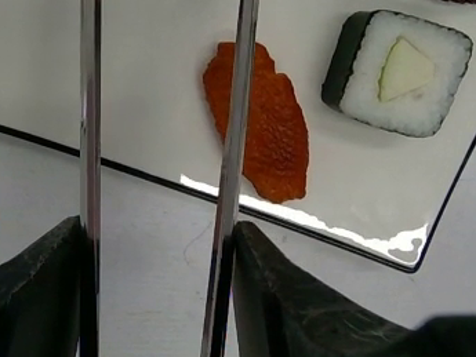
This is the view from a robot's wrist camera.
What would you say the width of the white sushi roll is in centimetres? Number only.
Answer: 4.6
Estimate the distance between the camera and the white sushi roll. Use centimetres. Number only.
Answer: 19.3
